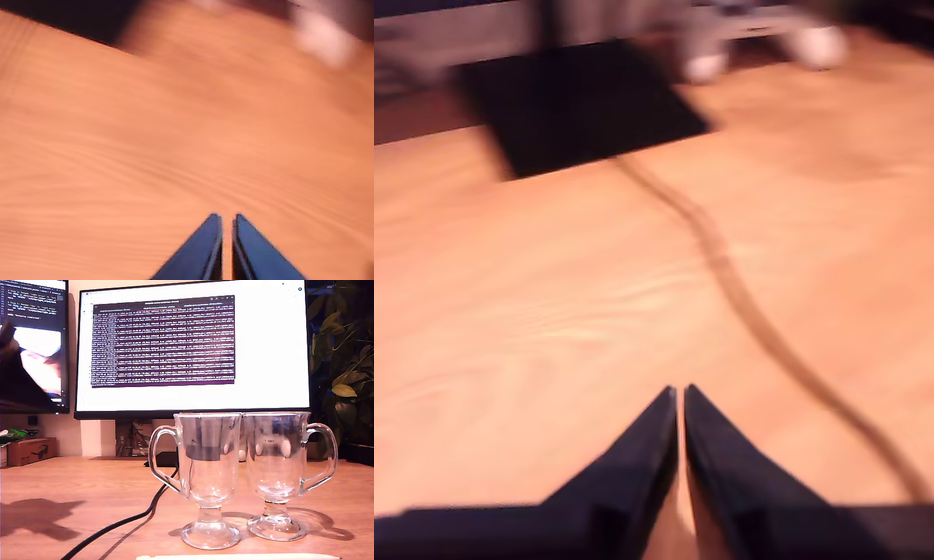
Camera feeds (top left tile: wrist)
**Check whether the distance from the camera to the white game controller near <323, 37> is below 20 centimetres.**
No.

**Can you estimate how far pixel <96, 88> is from the white game controller near <323, 37>? In centimetres, please. Number only.**
19.4

**what is distance of pixel <368, 157> to the camera
In centimetres, please. Number only.**
38.2

**Can you tell if pixel <124, 139> is closer to the camera than pixel <261, 1>?**
Yes.

**I need to know: is pixel <96, 88> over 18 centimetres from the camera?**
Yes.

